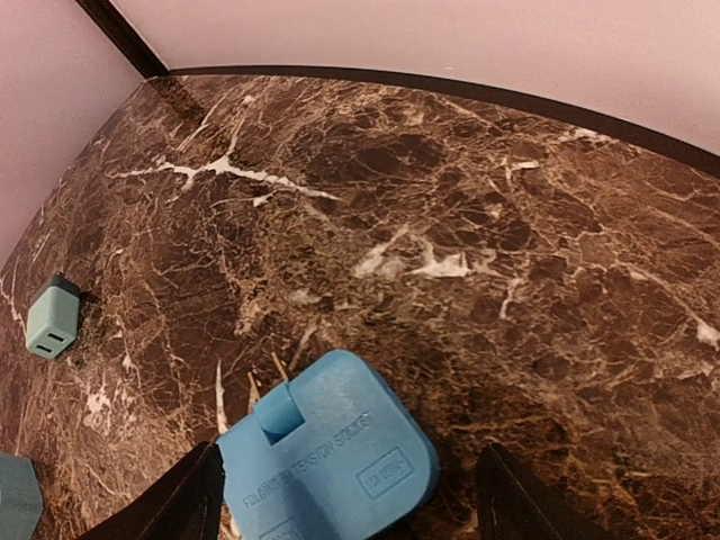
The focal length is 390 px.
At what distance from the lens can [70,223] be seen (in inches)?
12.21

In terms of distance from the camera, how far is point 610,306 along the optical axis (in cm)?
10.3

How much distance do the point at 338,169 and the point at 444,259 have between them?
7.5cm

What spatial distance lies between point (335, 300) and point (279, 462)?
0.208ft

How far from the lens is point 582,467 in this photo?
8.6 centimetres

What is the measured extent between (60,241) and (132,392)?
238 millimetres

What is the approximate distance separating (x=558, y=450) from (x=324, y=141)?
0.574 feet

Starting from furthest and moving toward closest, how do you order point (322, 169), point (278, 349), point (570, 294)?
1. point (322, 169)
2. point (278, 349)
3. point (570, 294)

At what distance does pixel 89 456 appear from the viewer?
159 millimetres

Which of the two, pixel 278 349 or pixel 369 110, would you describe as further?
pixel 369 110

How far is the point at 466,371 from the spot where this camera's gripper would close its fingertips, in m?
0.046

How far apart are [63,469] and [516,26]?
341 mm

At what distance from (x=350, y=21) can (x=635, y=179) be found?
192mm

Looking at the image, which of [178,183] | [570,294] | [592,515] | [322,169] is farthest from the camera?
[178,183]

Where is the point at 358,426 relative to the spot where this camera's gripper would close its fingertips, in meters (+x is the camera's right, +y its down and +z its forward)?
(0.002, -0.009, 0.008)

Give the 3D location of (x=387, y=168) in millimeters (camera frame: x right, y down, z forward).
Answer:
(17, -46, 168)

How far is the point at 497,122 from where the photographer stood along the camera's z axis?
0.156 m

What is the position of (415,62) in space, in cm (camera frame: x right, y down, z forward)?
(4.1, -12.9, 21.2)

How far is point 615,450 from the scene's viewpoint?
0.083m

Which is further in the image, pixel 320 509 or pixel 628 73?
pixel 628 73

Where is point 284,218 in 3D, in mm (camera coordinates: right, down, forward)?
(-31, -25, 179)

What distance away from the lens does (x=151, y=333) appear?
0.180 metres

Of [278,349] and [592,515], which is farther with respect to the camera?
[278,349]

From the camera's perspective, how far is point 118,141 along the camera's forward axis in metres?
0.356

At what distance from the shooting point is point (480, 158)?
0.151m

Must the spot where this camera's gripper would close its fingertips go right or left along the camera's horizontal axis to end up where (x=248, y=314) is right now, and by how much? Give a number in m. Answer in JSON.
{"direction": "left", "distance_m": 0.043}

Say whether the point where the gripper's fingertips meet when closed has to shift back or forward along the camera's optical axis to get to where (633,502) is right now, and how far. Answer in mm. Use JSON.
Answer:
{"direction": "back", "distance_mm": 20}
